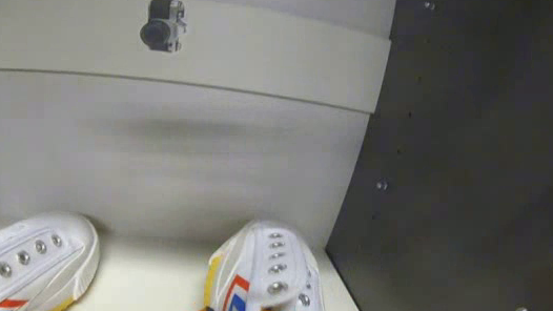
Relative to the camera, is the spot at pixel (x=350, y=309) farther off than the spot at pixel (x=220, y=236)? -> no
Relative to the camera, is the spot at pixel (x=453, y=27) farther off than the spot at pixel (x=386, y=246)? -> no
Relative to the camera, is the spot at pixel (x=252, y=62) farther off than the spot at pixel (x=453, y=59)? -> yes
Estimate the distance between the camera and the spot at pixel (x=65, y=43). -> around 8.4 inches
